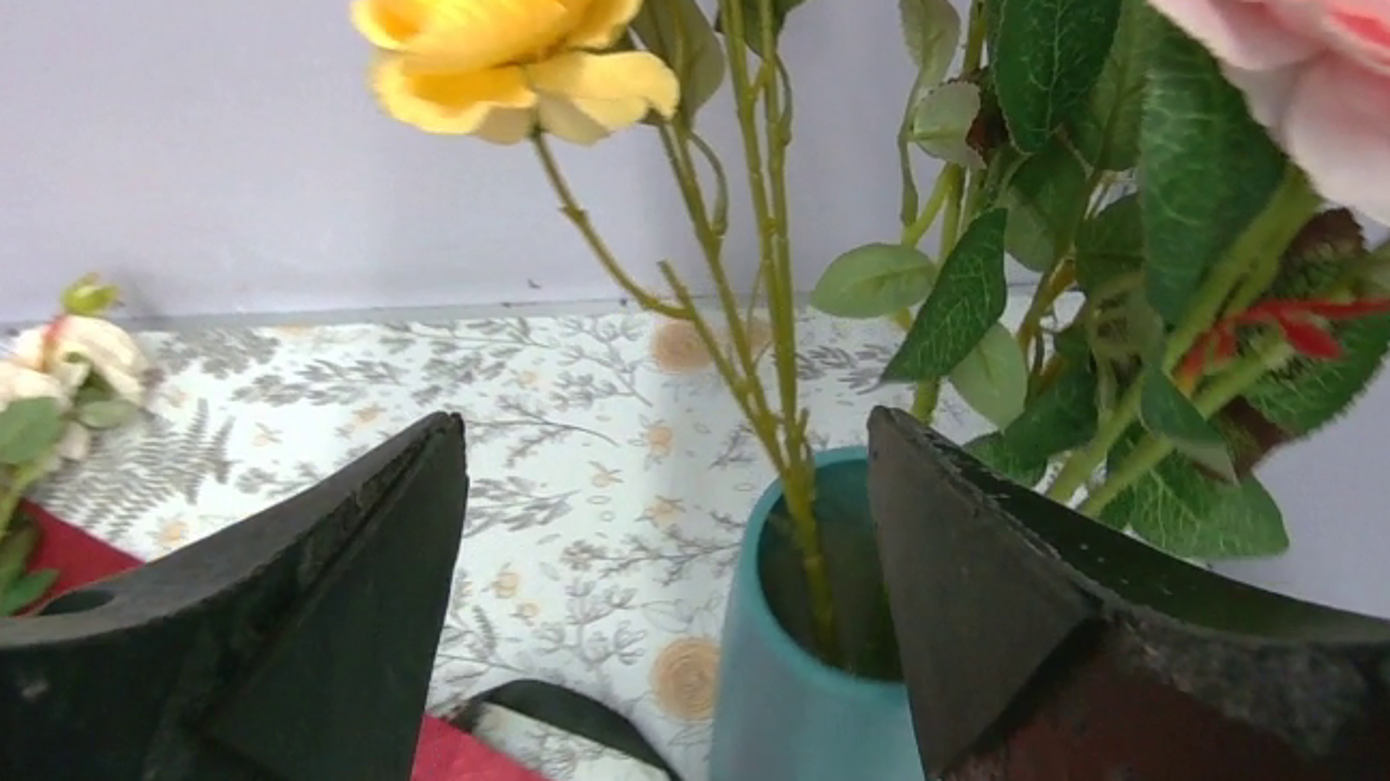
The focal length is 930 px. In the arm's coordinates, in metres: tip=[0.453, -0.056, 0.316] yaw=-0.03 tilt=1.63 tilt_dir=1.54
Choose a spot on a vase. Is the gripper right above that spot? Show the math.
Vase: at (816, 756)
Going straight down, the gripper lands: below the image
Error right in the image ≈ 0.027 m
Error up in the image ≈ -0.005 m (measured in the arm's xy plane; from this camera angle, the point appears above the landing spot)
Image right, in the arm's axes = (cos(yaw), sin(yaw)) = (cos(-0.03), sin(-0.03)) = (1.000, -0.030)
Image up, in the arm's axes = (-sin(yaw), cos(yaw)) = (0.030, 1.000)
Move = error right × image right + error up × image up = 0.027 × (1.000, -0.030) + (-0.005) × (0.030, 1.000) = (0.027, -0.006) m
Goal = tip + move = (0.453, -0.056) + (0.027, -0.006) = (0.480, -0.062) m
Distance to move = √(0.027² + (-0.006)²) = 0.028 m
Lined up (within 0.02 m)? 0.028 ≥ 0.02, so no
